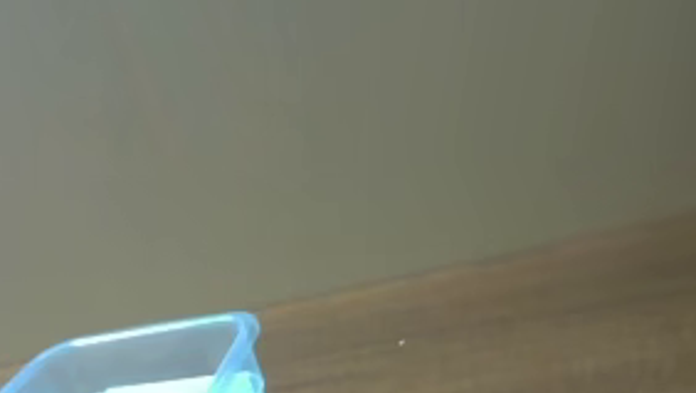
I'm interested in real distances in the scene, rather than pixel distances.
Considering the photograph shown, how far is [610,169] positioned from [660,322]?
0.509ft

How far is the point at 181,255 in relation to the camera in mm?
646

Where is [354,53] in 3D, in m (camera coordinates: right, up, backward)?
(0.005, 0.099, -0.576)

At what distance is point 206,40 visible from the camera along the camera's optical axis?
0.582 metres

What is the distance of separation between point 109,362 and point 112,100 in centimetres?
23.8

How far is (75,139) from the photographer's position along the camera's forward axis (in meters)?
0.617

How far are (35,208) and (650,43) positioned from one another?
475 mm

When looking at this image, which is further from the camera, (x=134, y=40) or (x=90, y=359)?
(x=134, y=40)

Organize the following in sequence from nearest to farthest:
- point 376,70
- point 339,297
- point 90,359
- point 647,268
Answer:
point 90,359, point 647,268, point 376,70, point 339,297

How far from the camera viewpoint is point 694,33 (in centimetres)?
55.3

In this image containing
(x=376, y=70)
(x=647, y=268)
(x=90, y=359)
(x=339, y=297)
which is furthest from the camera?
(x=339, y=297)

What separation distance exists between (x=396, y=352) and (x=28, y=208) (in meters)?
0.317

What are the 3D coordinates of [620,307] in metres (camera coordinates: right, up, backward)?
(0.175, -0.071, -0.499)

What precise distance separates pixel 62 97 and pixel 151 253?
134 mm

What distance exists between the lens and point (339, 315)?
1.980 ft

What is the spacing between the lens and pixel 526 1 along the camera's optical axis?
55.4cm

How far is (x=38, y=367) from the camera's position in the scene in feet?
1.380

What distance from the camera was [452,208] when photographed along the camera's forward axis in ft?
2.010

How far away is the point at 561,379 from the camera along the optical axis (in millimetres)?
443

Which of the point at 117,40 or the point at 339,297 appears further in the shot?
the point at 339,297

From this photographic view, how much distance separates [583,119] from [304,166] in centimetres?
20.8

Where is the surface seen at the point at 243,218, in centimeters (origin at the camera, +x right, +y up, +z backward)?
(-8.0, -1.9, -63.0)

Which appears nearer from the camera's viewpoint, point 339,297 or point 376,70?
point 376,70
